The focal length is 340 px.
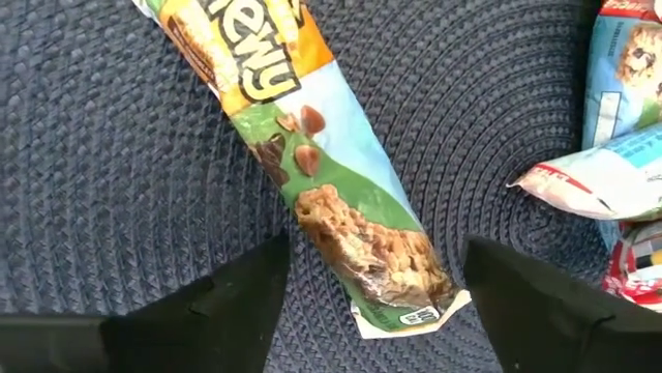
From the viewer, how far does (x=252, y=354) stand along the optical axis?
7.7 centimetres

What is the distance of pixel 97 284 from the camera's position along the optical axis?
0.10 meters

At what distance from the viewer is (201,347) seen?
54mm

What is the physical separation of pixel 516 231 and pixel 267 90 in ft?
0.39

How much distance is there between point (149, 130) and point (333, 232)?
0.194 ft

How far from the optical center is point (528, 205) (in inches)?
5.49

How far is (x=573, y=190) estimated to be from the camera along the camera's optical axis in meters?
0.11

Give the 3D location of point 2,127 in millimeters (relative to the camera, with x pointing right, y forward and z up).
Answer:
(-84, 84, 16)

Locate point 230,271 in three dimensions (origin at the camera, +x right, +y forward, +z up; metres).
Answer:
(-0.024, 0.076, -0.019)

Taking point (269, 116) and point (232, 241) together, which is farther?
point (232, 241)

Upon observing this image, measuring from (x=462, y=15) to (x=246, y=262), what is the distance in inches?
4.23

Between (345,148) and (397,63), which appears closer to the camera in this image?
(345,148)

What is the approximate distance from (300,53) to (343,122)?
0.02m

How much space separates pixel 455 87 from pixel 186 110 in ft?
0.30

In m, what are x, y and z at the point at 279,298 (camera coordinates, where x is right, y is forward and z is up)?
(-0.015, 0.094, -0.030)

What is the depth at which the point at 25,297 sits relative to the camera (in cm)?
9.3

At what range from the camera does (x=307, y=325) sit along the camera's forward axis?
0.12 meters

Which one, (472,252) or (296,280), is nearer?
(472,252)

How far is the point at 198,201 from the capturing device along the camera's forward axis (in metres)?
0.10

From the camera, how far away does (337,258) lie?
90mm
